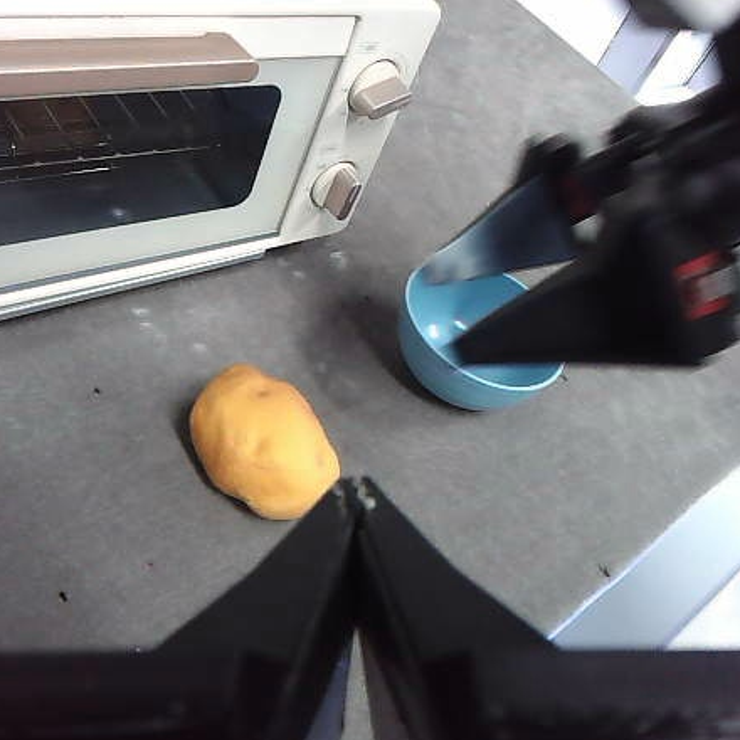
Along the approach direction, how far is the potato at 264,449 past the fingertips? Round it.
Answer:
25 cm
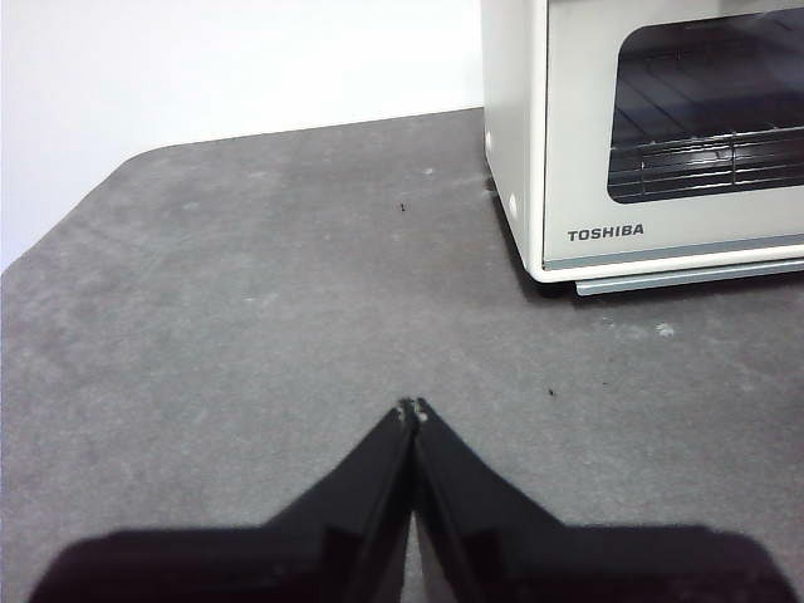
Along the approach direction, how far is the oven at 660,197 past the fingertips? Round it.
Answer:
20 cm
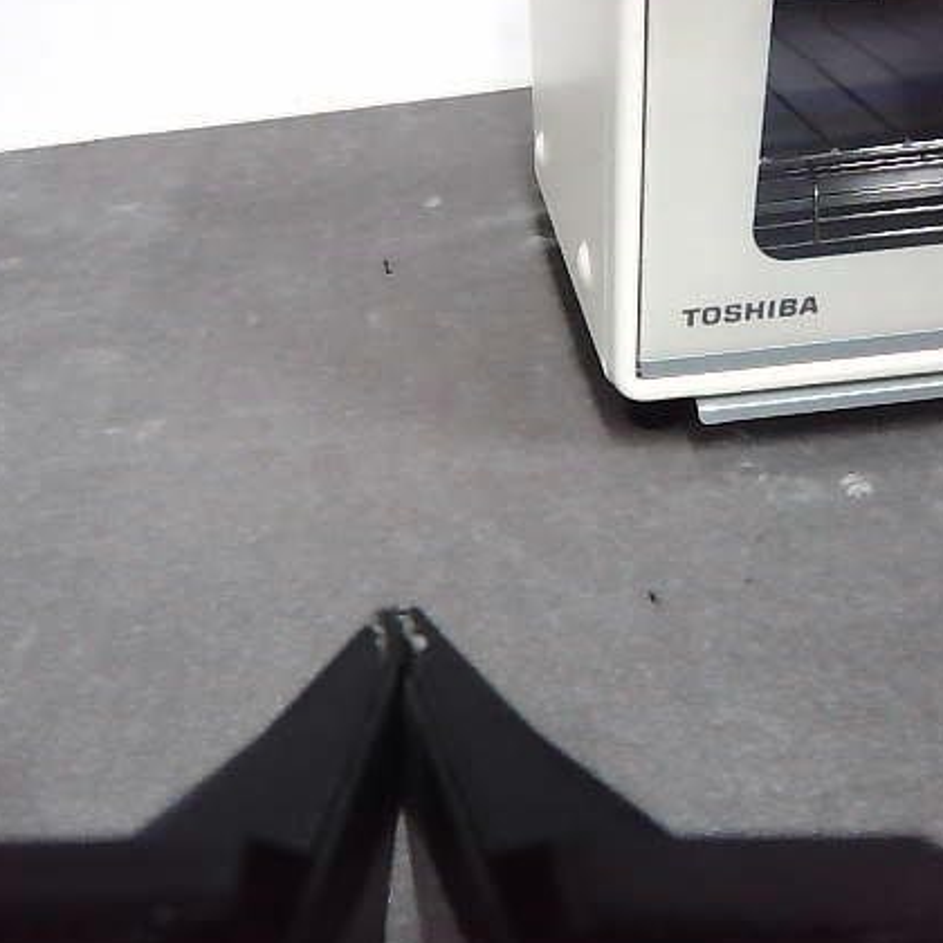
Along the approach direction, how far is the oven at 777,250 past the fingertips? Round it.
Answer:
20 cm
